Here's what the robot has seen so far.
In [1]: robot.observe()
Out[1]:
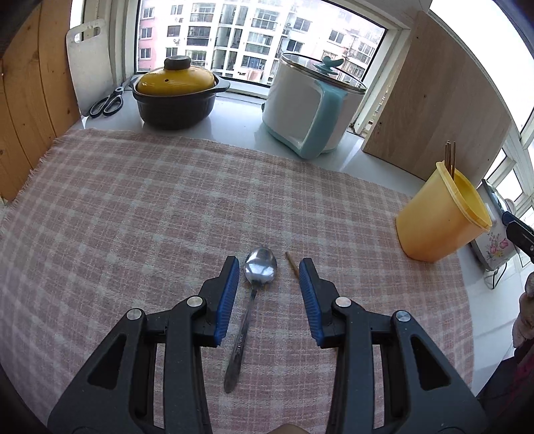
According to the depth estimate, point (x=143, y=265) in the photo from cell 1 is 18 centimeters from the camera.
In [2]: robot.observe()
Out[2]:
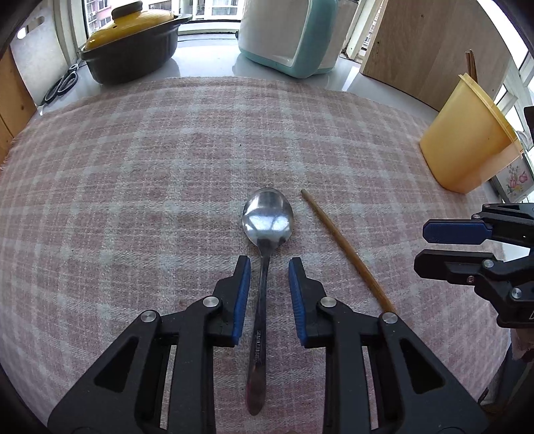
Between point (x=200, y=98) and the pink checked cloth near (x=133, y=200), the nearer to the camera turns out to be the pink checked cloth near (x=133, y=200).
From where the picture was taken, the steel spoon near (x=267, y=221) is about 13 centimeters away.
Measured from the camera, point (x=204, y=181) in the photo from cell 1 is 27 centimeters away.
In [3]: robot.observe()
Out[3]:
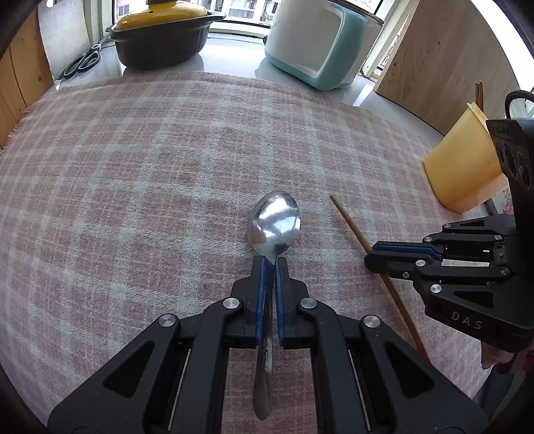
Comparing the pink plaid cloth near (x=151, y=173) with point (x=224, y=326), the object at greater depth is the pink plaid cloth near (x=151, y=173).
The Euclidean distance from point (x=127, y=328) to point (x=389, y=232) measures 22 centimeters.
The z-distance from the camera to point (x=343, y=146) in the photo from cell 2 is 19 centimeters.
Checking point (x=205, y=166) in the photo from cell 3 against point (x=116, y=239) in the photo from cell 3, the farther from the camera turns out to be point (x=205, y=166) in the photo from cell 3.
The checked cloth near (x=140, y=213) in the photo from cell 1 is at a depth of 21 centimeters.
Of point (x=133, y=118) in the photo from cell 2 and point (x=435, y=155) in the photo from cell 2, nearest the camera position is point (x=133, y=118) in the photo from cell 2.
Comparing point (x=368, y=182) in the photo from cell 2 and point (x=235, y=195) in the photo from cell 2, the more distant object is point (x=368, y=182) in the photo from cell 2.
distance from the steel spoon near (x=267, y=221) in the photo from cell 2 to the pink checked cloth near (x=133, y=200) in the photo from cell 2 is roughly 10 centimeters
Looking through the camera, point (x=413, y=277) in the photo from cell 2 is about 14 centimeters away.
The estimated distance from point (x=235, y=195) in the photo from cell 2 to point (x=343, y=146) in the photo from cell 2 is 12 centimeters.
